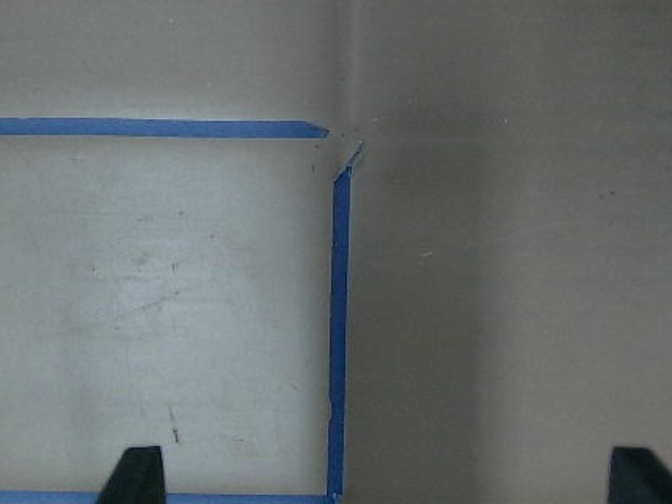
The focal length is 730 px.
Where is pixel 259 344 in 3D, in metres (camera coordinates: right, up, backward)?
(-0.047, -0.057, -0.448)

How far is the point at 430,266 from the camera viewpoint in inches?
17.40

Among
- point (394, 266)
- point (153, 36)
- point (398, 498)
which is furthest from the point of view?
point (398, 498)

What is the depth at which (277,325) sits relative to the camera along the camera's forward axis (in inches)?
17.57

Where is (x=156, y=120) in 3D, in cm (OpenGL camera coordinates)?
(-10.5, 7.7, -42.0)

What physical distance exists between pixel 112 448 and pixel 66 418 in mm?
34

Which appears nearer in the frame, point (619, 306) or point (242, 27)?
point (242, 27)

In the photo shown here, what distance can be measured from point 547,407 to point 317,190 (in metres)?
0.197

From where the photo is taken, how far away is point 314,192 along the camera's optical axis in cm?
43.1

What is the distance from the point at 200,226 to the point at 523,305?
20.2 centimetres

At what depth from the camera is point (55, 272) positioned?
0.435m

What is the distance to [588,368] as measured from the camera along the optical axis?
0.458m

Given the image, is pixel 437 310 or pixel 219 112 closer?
pixel 219 112

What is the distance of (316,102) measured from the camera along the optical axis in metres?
0.421

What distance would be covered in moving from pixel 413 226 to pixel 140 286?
169 mm

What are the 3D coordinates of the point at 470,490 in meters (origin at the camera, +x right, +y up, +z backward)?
(0.085, -0.152, -0.472)

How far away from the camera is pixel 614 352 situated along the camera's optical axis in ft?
1.496

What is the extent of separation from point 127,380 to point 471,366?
213mm

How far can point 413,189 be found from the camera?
433 millimetres

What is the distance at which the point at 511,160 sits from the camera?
431mm

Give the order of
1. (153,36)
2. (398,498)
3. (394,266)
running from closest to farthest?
(153,36)
(394,266)
(398,498)

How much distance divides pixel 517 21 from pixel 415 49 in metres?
0.060
